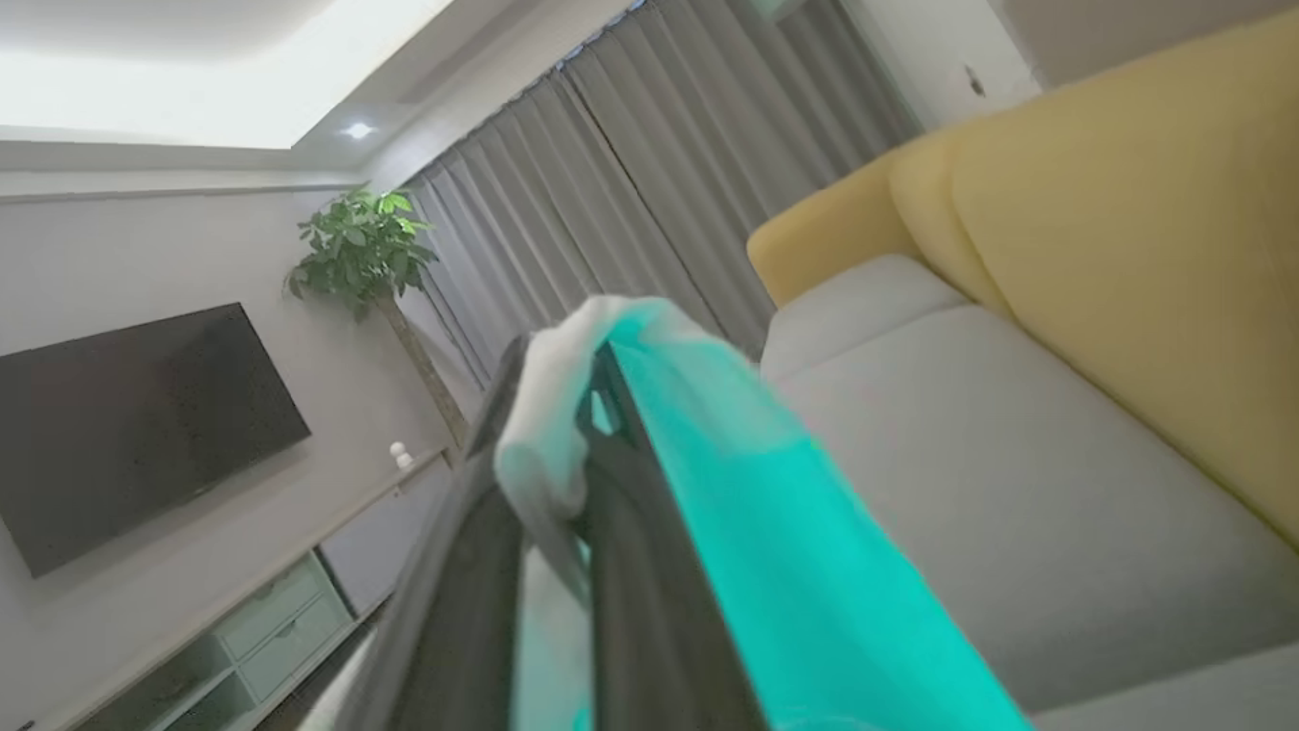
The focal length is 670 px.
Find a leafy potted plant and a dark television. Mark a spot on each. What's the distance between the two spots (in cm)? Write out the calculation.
Leafy potted plant: pixel (361, 251), depth ~ 373.0 cm
Dark television: pixel (119, 427), depth ~ 239.0 cm
Gap across the image ~ 88.8 cm
Depth gap = 373.0 - 239.0 = 134.0 cm
Straight-line distance = sqrt(gap across the image**2 + depth gap**2) = sqrt(88.8**2 + 134.0**2) = 160.8 cm
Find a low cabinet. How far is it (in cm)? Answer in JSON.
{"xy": [268, 622], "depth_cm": 226.2}
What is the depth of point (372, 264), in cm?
375.0
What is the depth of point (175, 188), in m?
3.265
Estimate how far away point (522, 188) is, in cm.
404.5
